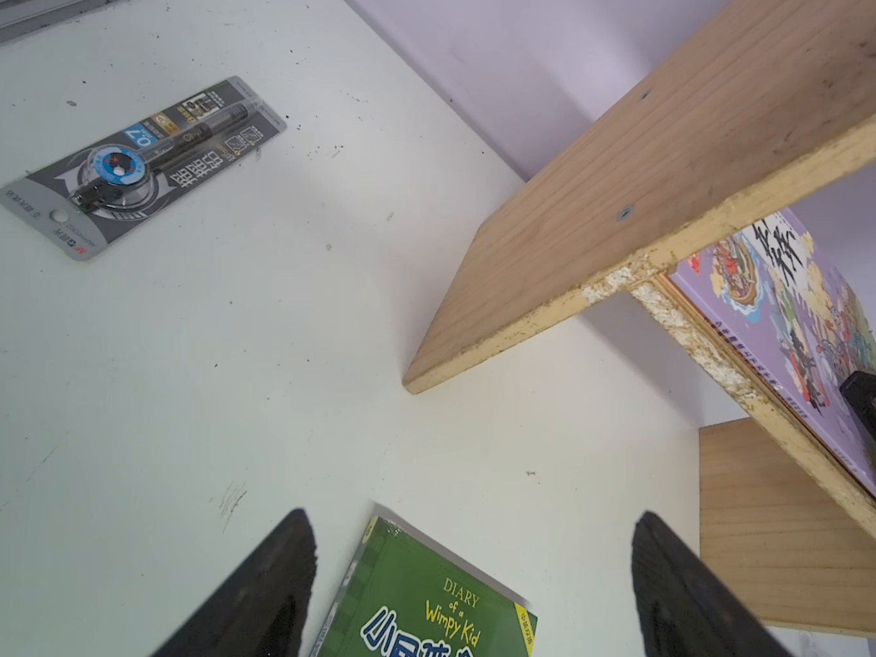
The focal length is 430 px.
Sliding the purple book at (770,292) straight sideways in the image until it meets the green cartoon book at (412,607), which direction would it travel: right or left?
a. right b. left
b.

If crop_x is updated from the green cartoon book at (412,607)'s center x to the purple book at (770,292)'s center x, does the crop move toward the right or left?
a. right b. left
a.

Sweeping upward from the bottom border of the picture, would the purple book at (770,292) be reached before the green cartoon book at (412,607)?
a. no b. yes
a.

